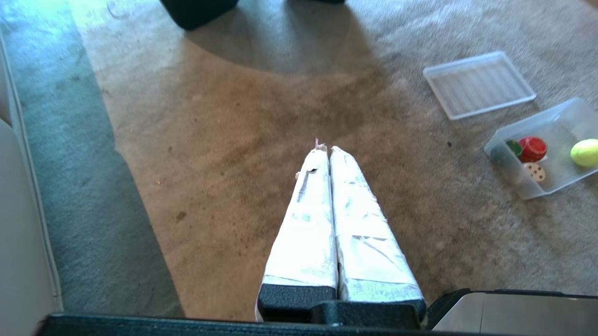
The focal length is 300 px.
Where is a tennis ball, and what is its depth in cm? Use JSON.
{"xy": [584, 152], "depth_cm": 73.4}
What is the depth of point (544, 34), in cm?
96.6
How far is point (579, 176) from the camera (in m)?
0.76
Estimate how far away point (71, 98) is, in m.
0.86
